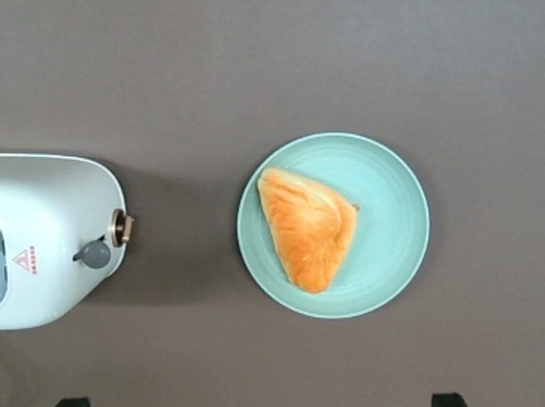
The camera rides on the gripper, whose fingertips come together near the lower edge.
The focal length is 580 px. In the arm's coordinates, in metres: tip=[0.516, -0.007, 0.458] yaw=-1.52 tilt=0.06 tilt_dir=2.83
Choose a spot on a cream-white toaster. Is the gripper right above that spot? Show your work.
Cream-white toaster: at (44, 227)
Where the gripper would land: (304, 166)
Error right in the picture ≈ -0.206 m
Error up in the picture ≈ -0.025 m
Picture right, in the arm's axes = (cos(yaw), sin(yaw)) = (cos(-1.52), sin(-1.52)) = (0.051, -0.999)
Picture up, in the arm's axes = (-sin(yaw), cos(yaw)) = (0.999, 0.051)
Move = error right × picture right + error up × picture up = -0.206 × (0.051, -0.999) + (-0.025) × (0.999, 0.051) = (-0.035, 0.205) m
Goal = tip + move = (0.516, -0.007) + (-0.035, 0.205) = (0.481, 0.198) m
Distance to move = √((-0.035)² + 0.205²) = 0.208 m
Lined up (within 0.02 m)? 0.208 ≥ 0.02, so no
